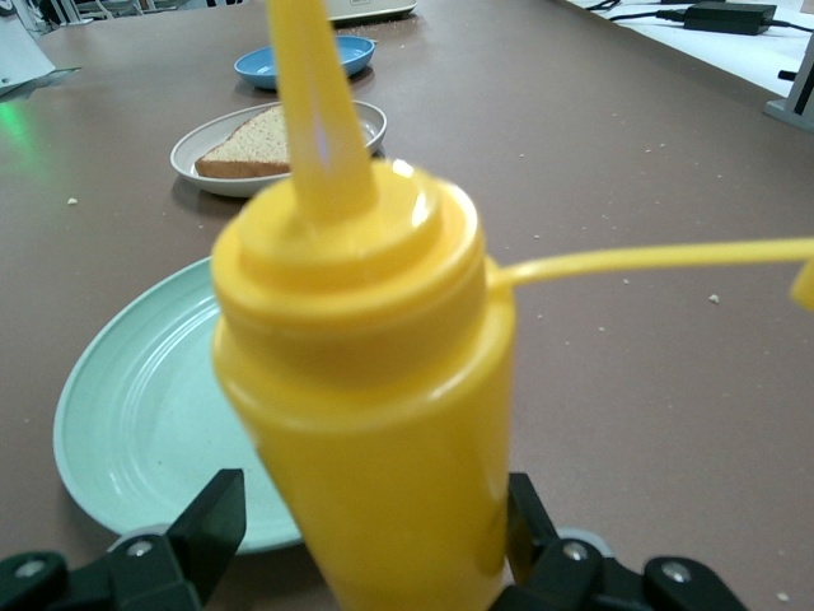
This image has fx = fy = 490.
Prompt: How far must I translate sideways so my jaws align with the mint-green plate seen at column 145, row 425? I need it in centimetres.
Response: left: 11

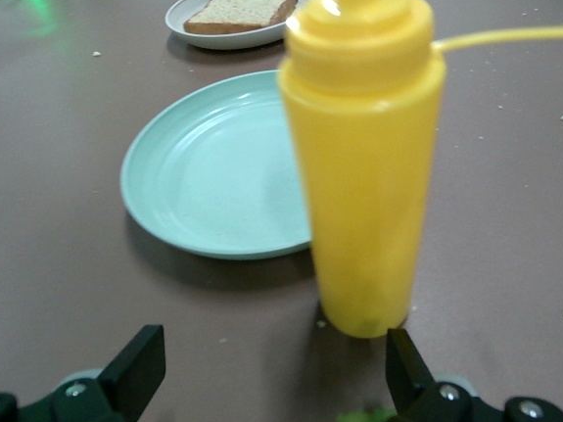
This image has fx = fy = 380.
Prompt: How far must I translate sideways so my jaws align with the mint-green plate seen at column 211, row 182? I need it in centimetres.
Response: left: 6

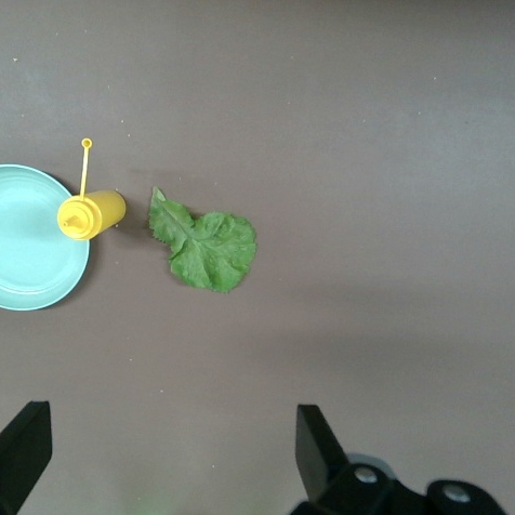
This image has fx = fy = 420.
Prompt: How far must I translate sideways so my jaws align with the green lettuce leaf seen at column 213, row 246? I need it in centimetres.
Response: right: 3

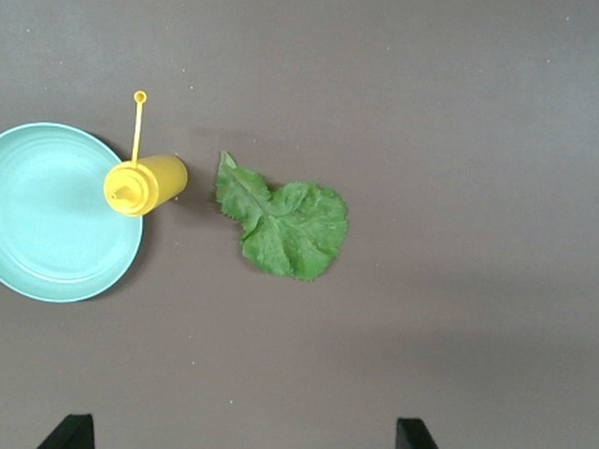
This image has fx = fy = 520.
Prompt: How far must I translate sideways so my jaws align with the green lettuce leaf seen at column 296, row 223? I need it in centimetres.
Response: right: 3

